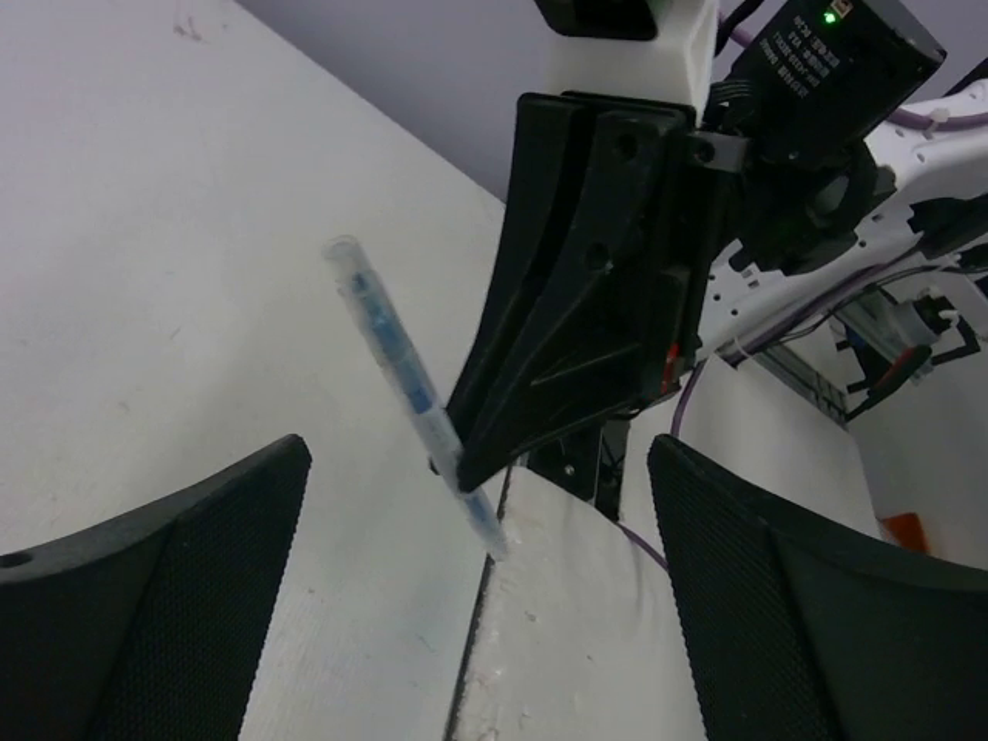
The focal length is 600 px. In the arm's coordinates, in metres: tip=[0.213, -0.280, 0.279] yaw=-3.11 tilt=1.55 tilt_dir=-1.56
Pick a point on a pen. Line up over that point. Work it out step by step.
Pen: at (405, 375)
Spot straight below the gripper: (216, 693)
Error right in the picture ≈ -0.024 m, after correcting for the viewing angle (in raw pixels, the point is right of the landing spot)
Error up in the picture ≈ 0.014 m
Picture right, in the arm's axes = (cos(yaw), sin(yaw)) = (cos(-3.11), sin(-3.11)) = (-1.000, -0.032)
Picture up, in the arm's axes = (-sin(yaw), cos(yaw)) = (0.032, -1.000)
Move = error right × picture right + error up × picture up = -0.024 × (-1.000, -0.032) + 0.014 × (0.032, -1.000) = (0.024, -0.013) m
New position = tip + move = (0.213, -0.280) + (0.024, -0.013) = (0.237, -0.293) m
Distance to move = √(0.024² + (-0.013)²) = 0.027 m
Already lined up (within 0.02 m)? 0.027 ≥ 0.02, so no
